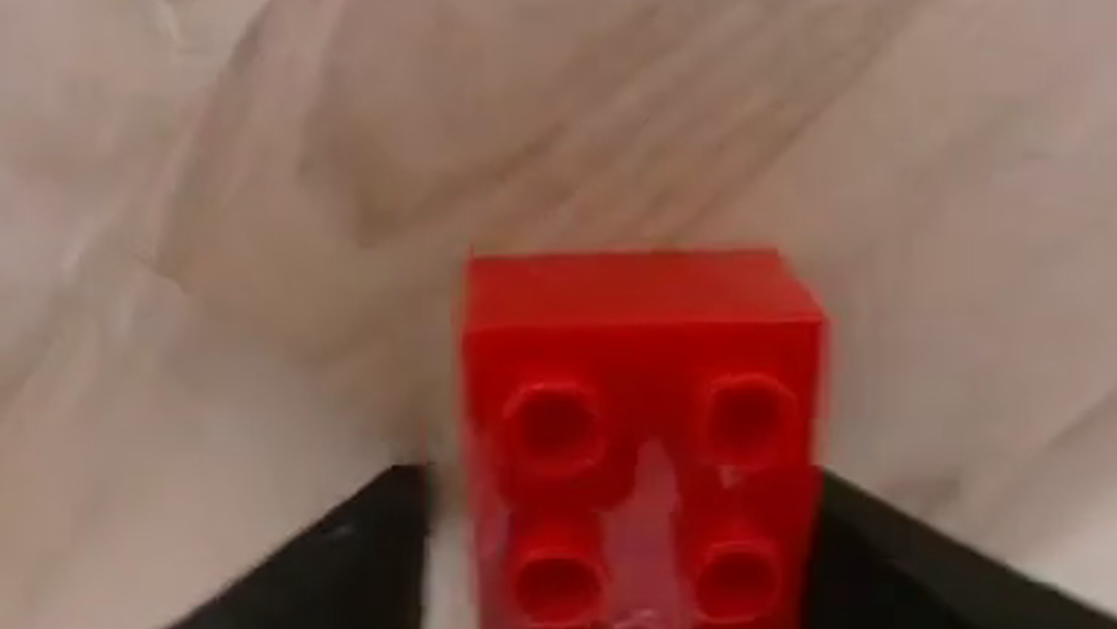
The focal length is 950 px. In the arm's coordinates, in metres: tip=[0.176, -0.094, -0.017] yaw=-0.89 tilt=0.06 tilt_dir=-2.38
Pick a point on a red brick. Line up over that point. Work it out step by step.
Red brick: at (641, 539)
Spot straight below the gripper: (591, 511)
Error right in the image ≈ 0.002 m
Error up in the image ≈ 0.012 m (measured parallel to the ground, though from here the point appears below the landing spot)
Image right, in the arm's axes = (cos(yaw), sin(yaw)) = (cos(-0.89), sin(-0.89)) = (0.629, -0.777)
Image up, in the arm's axes = (-sin(yaw), cos(yaw)) = (0.777, 0.629)
Move = error right × image right + error up × image up = 0.002 × (0.629, -0.777) + 0.012 × (0.777, 0.629) = (0.011, 0.006) m
Goal = tip + move = (0.176, -0.094) + (0.011, 0.006) = (0.187, -0.088) m
Distance to move = √(0.011² + 0.006²) = 0.013 m
Lined up to begin with (within 0.02 m)? 0.013 < 0.02, so yes
